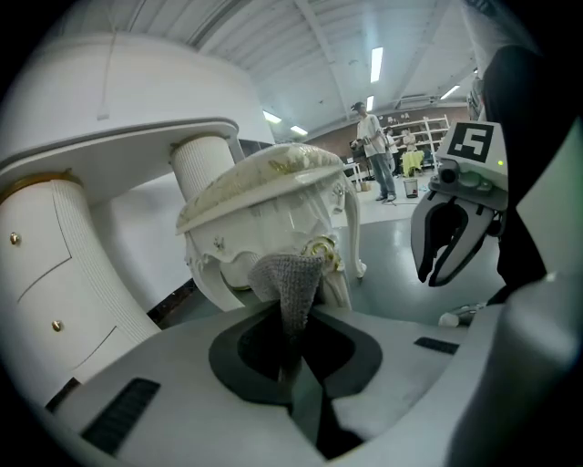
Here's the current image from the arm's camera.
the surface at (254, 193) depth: 9.7 cm
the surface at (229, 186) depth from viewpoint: 10.9 cm
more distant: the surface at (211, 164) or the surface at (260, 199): the surface at (211, 164)
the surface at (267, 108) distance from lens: 287.2 cm
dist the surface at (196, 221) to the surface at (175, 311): 85.6 cm
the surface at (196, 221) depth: 15.1 cm
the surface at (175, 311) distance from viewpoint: 59.9 cm
